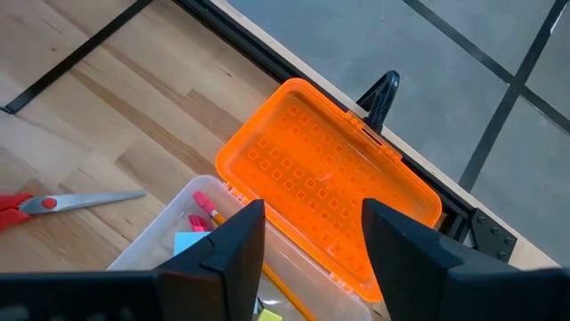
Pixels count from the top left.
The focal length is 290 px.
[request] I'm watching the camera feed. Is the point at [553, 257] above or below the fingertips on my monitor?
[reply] Below.
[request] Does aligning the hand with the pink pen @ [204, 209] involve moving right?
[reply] no
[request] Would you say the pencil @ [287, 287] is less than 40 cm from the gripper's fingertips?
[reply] yes
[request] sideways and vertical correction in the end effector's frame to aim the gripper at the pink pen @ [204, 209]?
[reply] Left 0.099 m, down 0.092 m.
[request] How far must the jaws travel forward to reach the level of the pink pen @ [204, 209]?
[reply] About 0.160 m.
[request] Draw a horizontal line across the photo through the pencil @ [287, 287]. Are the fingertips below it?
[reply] No.
